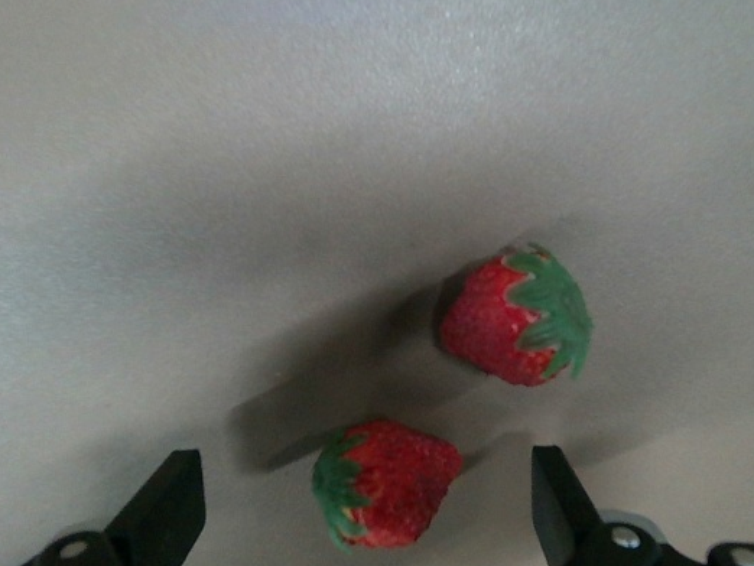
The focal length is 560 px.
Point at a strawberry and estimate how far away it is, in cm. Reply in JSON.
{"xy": [383, 474], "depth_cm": 13.9}
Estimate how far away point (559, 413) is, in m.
0.153
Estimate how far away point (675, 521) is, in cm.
16.1
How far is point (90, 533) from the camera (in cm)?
11.1
